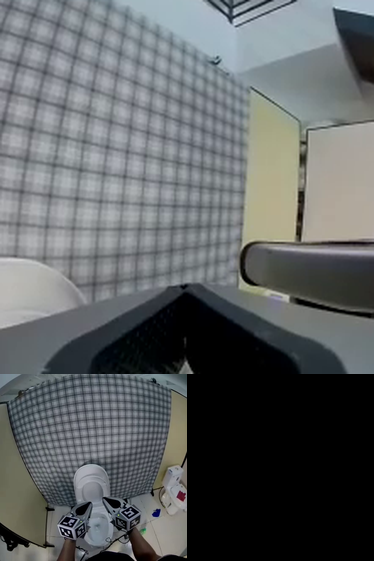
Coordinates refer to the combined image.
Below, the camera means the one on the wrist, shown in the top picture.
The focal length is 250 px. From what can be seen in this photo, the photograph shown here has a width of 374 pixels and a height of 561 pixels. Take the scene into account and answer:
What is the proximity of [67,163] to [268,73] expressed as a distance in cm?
229.7

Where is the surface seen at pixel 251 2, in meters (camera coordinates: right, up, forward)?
(0.758, 2.074, 2.415)

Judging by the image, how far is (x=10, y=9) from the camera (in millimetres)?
505

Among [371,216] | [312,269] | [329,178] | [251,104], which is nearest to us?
[312,269]

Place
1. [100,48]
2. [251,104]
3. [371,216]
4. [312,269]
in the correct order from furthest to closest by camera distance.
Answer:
[371,216]
[251,104]
[100,48]
[312,269]

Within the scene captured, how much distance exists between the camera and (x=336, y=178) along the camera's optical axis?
1784 millimetres

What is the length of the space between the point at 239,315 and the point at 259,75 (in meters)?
2.67

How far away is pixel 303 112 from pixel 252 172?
2.27 metres

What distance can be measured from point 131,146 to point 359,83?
2957mm

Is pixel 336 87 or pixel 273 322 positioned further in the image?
pixel 336 87

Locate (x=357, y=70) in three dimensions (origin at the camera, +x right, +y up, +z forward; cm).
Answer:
(192.5, 124.2, 236.9)

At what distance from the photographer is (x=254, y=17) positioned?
229.0cm

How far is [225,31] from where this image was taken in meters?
2.26

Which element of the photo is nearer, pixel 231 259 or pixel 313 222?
pixel 231 259

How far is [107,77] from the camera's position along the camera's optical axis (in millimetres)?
731

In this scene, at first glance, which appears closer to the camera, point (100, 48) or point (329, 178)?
point (100, 48)

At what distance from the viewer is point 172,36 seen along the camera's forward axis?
930mm

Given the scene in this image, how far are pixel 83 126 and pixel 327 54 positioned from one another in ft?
7.38

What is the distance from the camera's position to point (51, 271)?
47.0cm

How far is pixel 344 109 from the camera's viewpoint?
2.88 metres

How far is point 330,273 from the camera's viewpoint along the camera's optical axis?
11.1cm

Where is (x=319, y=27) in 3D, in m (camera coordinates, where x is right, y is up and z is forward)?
(1.195, 1.376, 1.865)

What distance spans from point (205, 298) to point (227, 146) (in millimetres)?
1137
